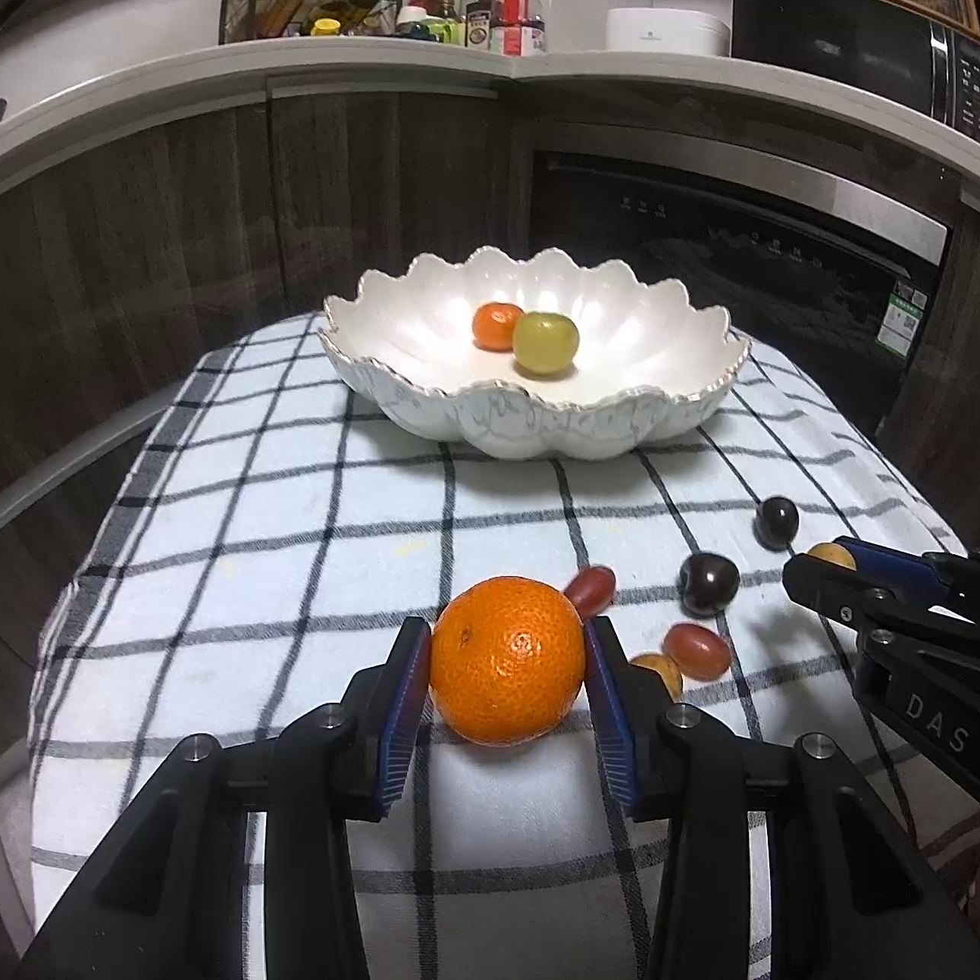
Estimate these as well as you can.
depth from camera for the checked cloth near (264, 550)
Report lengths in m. approximately 0.208 metres
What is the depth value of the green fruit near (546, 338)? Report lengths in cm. approximately 30.2 centimetres
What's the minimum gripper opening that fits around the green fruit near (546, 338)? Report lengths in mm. approximately 46 millimetres
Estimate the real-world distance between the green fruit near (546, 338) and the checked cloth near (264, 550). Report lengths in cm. approximately 22.2 centimetres
